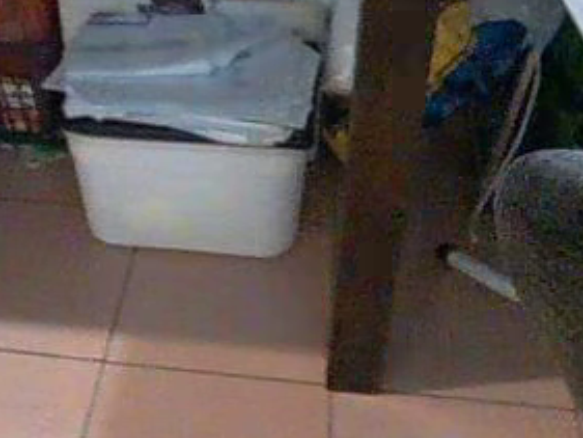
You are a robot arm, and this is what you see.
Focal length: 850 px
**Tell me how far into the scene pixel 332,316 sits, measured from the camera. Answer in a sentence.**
The camera is 37.4 inches from pixel 332,316.

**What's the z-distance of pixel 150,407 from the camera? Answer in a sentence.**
I'd estimate 39.3 inches.

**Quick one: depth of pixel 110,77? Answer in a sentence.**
The camera is 40.6 inches from pixel 110,77.

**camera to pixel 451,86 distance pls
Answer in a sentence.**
I'd say 40.6 inches.

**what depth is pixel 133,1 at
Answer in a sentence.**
The camera is 44.3 inches from pixel 133,1.

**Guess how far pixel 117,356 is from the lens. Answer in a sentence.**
The depth is 41.2 inches.

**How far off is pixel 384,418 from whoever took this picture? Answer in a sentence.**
I'd estimate 39.4 inches.

